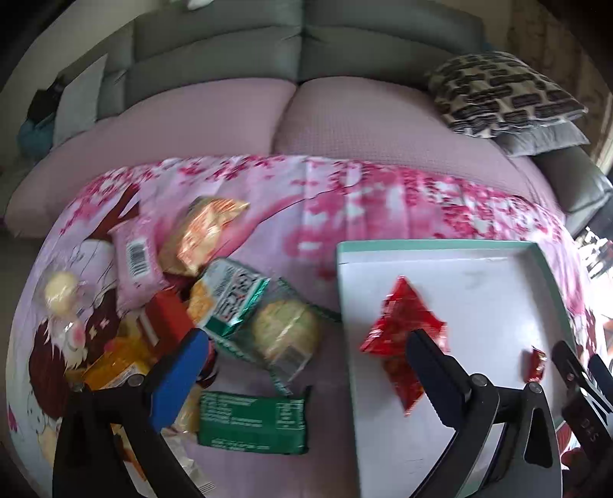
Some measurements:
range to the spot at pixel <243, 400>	13.0 cm
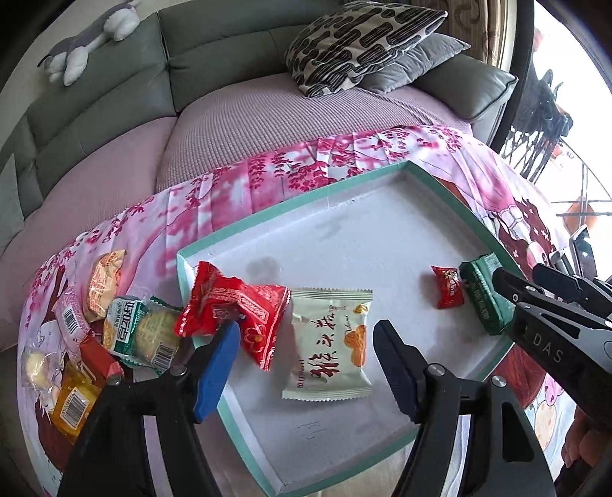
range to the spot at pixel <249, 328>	15.4 cm
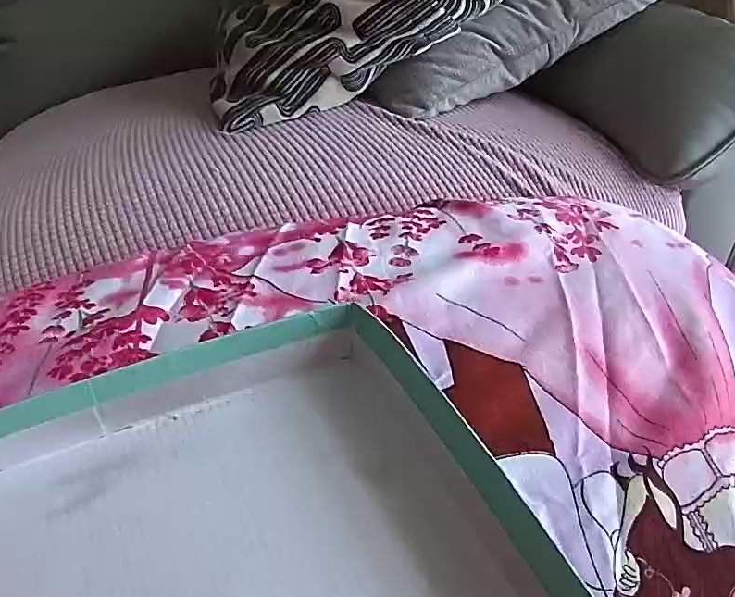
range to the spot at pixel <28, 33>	72.1 cm
